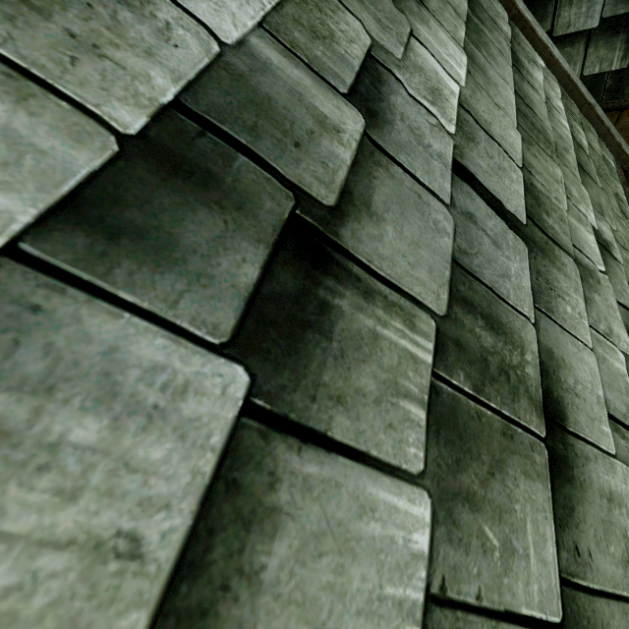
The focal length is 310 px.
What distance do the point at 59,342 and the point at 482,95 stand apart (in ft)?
11.7

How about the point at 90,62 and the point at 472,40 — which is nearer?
the point at 90,62

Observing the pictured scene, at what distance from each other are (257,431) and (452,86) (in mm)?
2944

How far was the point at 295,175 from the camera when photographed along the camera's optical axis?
1.23 m

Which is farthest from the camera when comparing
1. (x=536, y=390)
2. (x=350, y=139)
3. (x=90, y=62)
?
(x=536, y=390)

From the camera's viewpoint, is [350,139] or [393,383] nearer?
[393,383]

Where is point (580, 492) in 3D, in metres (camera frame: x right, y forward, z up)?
(1.34, 1.58, -0.90)

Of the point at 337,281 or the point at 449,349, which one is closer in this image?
the point at 337,281

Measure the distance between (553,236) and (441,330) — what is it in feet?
6.53

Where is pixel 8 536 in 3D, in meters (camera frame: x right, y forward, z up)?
(-0.54, 0.56, -0.39)

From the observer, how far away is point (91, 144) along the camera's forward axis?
2.79 ft

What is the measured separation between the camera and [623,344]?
104 inches

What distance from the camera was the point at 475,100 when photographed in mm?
2658

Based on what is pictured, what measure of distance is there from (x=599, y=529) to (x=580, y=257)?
2248mm

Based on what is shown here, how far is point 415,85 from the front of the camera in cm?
212

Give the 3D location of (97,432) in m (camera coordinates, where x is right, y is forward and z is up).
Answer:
(-0.46, 0.66, -0.25)

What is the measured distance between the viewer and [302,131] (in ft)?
4.38

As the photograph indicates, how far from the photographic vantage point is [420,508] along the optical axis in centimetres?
103

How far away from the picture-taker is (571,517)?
4.84 feet

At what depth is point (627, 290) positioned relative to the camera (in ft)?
10.8

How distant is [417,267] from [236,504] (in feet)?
3.83

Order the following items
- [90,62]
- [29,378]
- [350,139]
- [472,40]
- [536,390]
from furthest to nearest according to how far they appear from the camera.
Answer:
1. [472,40]
2. [536,390]
3. [350,139]
4. [90,62]
5. [29,378]

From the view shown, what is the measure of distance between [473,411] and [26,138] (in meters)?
1.72
